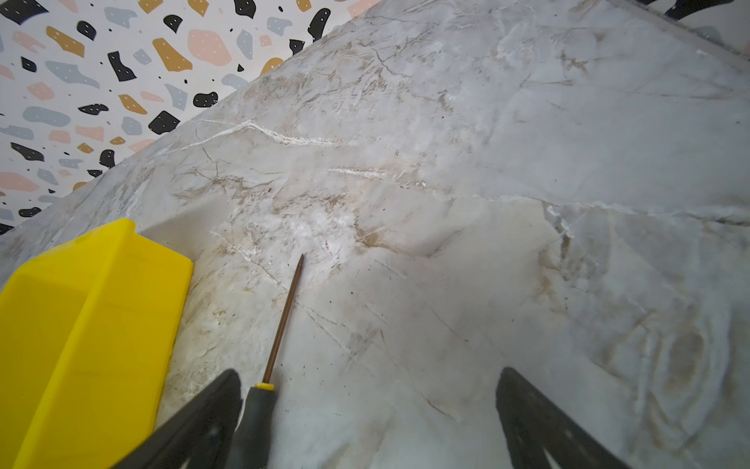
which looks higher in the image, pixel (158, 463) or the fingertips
The fingertips

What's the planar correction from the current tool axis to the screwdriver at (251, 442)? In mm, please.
Left 77 mm / down 98 mm

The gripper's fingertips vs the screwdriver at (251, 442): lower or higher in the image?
Higher

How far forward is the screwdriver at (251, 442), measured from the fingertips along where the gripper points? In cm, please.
3.1 cm

